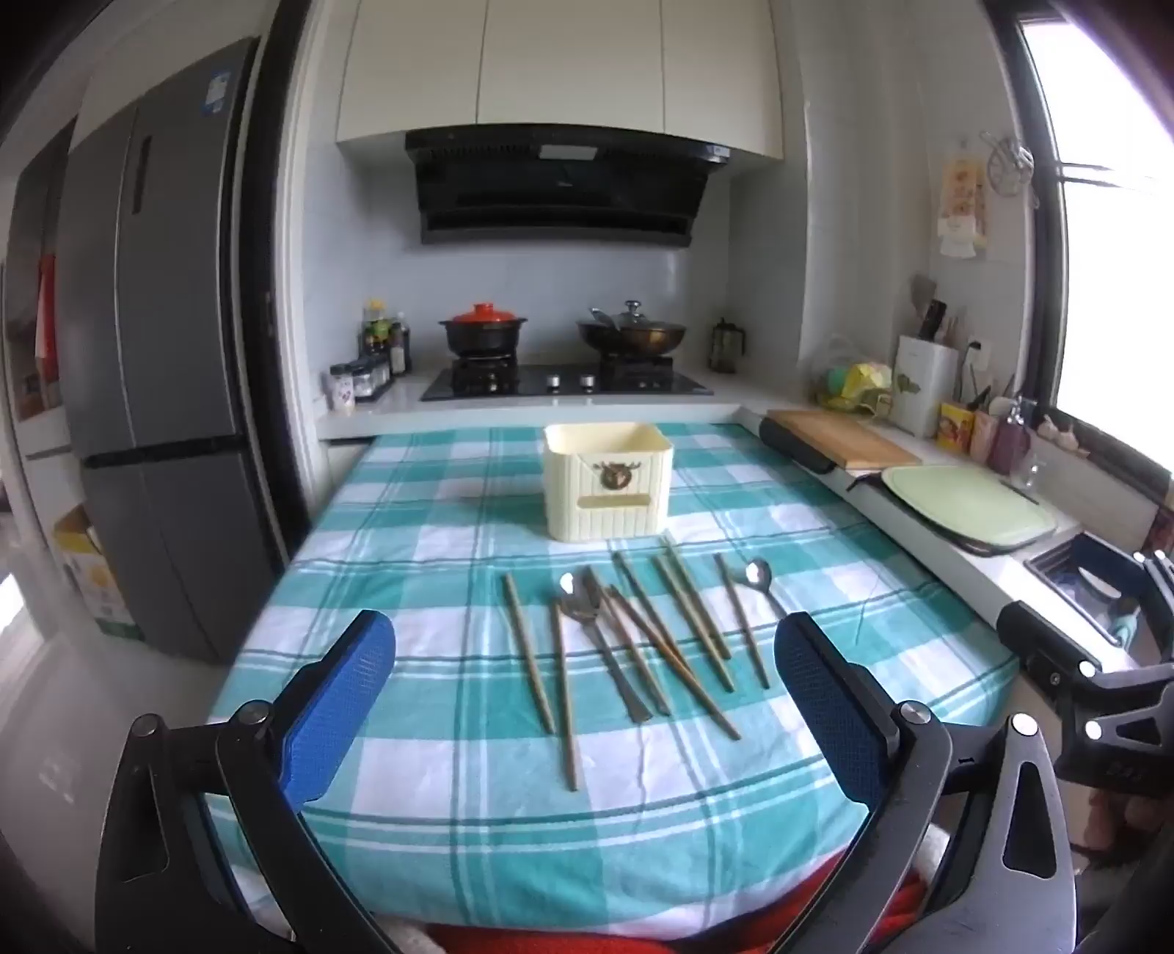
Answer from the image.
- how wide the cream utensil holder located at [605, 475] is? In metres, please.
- About 0.164 metres, judging by the image.
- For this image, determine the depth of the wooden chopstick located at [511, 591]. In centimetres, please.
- Roughly 49.7 centimetres from the viewpoint.
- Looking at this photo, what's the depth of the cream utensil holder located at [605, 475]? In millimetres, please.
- It's roughly 564 millimetres from the lens.
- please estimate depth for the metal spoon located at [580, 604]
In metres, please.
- That's 0.465 metres.
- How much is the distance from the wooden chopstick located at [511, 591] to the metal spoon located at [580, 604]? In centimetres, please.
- Estimated: 8.4 centimetres.
